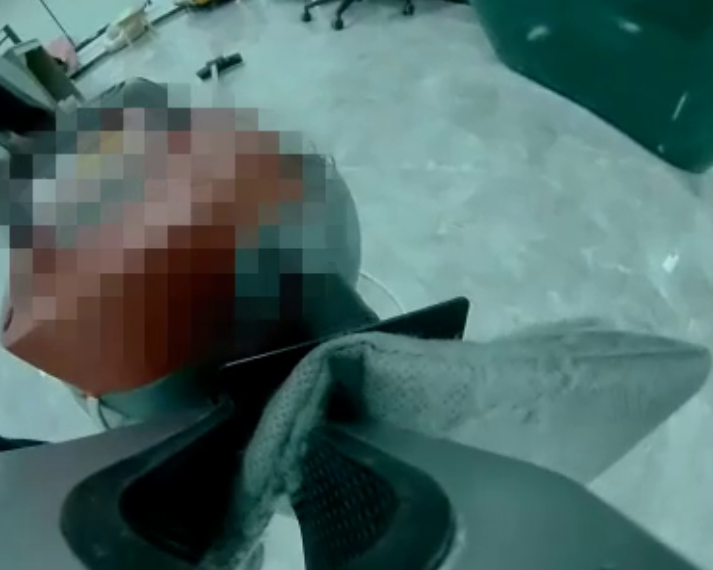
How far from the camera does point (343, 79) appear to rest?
0.95 m

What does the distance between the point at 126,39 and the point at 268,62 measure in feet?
13.65

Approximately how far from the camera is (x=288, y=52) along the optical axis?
118.3 centimetres

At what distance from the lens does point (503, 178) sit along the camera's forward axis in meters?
0.66

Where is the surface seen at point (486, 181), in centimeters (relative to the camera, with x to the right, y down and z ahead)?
(30.4, -22.5, 65.9)

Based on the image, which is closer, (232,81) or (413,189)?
(413,189)

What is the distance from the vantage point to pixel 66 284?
3.20 inches

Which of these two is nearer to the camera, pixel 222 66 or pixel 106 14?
pixel 222 66

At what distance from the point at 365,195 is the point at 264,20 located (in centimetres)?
207.2

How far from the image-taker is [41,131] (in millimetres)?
87

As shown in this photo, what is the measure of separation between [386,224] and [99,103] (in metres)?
0.57

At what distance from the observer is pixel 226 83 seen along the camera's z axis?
3.688 feet

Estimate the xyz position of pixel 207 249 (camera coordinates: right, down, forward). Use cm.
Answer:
(-5.6, -1.3, 10.0)

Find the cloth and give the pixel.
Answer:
(509, 380)

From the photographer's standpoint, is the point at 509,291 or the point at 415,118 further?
the point at 415,118

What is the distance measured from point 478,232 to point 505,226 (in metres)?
0.06

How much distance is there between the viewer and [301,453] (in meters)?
0.08

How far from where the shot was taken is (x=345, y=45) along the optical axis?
1119 mm
